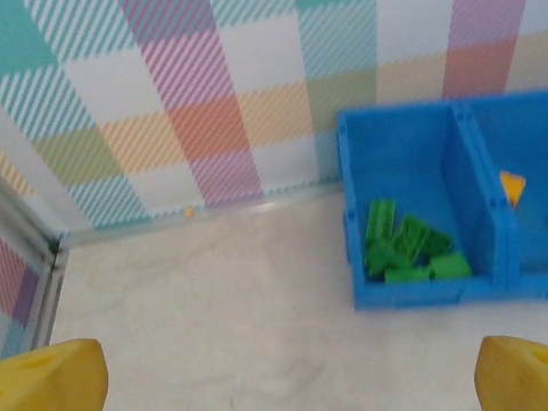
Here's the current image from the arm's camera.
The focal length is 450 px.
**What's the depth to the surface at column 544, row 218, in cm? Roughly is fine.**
55

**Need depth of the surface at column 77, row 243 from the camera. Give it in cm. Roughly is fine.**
67

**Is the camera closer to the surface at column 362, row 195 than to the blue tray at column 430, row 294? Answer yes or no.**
No.

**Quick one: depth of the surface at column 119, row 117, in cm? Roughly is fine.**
54

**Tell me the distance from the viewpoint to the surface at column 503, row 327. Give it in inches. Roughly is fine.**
19

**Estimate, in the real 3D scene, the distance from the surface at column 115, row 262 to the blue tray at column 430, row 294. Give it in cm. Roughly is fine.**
41

